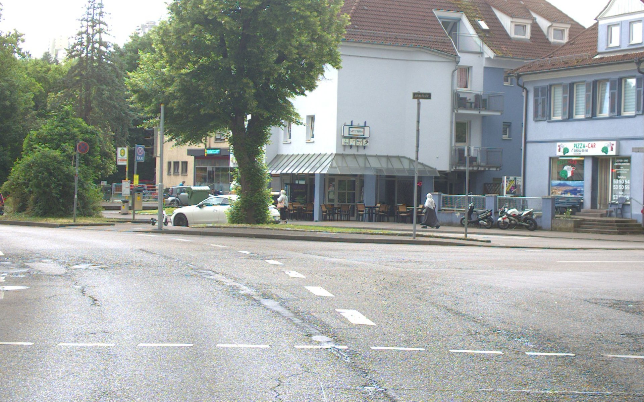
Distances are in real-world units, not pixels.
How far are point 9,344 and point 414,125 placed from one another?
160 feet

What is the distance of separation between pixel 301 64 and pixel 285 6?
2.40 metres

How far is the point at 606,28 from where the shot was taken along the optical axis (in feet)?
176

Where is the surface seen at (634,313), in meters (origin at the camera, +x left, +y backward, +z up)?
(-4.09, -14.98, -1.51)

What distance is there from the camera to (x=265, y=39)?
36.2 metres

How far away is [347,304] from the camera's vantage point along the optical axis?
1452 centimetres

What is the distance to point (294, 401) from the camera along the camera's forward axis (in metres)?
7.92

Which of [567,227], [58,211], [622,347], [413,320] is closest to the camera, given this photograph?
[622,347]

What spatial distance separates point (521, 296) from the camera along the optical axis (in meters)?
16.5

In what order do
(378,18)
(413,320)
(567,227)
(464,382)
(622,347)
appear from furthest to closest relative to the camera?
(378,18), (567,227), (413,320), (622,347), (464,382)

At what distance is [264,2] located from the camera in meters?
33.2

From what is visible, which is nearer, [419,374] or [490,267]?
[419,374]

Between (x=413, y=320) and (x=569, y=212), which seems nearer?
(x=413, y=320)

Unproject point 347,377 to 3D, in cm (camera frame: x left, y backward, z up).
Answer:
(-21, -892, -139)

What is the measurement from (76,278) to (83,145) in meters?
27.4

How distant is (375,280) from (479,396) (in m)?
9.97

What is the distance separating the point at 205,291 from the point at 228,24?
862 inches

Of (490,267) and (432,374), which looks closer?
(432,374)

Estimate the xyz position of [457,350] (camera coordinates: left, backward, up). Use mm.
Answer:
(-1283, -10692, -1425)

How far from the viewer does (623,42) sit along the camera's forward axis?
50.1 metres

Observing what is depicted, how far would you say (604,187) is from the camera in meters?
50.5

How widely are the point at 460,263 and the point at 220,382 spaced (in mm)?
15949

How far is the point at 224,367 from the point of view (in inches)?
370
